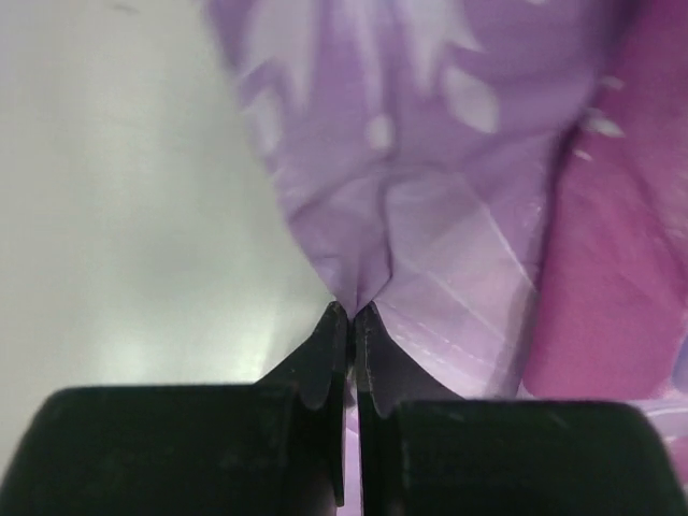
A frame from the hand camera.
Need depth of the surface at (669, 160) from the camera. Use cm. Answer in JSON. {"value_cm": 12.0}
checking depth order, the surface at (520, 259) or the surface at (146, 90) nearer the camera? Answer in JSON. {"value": "surface at (146, 90)"}
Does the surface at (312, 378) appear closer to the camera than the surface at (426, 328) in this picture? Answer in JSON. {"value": true}
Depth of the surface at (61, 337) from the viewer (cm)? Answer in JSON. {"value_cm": 14.5}
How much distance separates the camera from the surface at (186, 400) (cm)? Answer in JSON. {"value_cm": 3.4}
